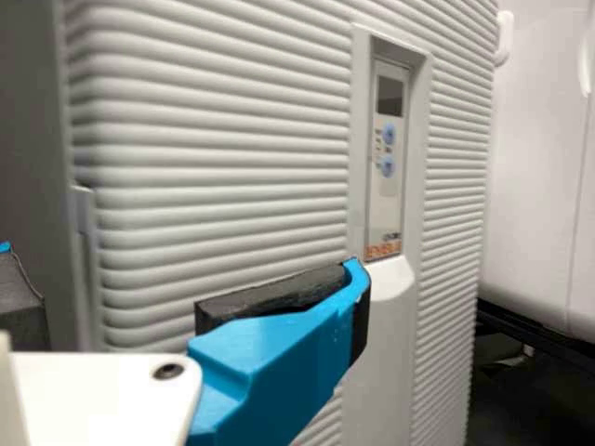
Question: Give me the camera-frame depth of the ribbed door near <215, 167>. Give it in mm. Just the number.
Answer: 162

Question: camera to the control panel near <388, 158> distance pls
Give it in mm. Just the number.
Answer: 241

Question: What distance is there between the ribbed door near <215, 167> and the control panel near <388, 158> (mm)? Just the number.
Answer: 116

